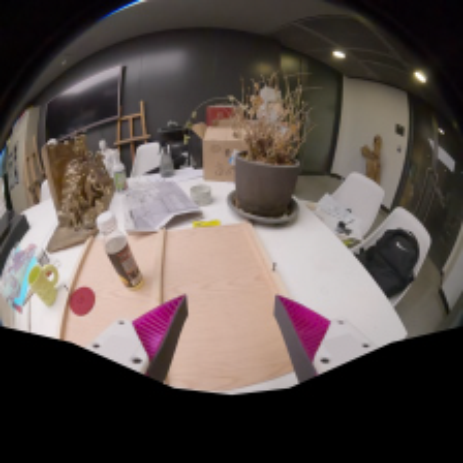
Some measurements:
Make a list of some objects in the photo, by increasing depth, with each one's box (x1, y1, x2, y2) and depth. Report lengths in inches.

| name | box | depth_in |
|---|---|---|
| brown bottle | [97, 211, 145, 289] | 11.3 |
| wooden board | [62, 223, 294, 391] | 11.6 |
| paper sheet | [124, 182, 200, 232] | 26.0 |
| cardboard box | [188, 122, 248, 182] | 31.3 |
| white chair | [331, 172, 384, 236] | 44.9 |
| white chair | [130, 143, 161, 178] | 61.0 |
| brown carved sculpture | [362, 134, 382, 184] | 89.6 |

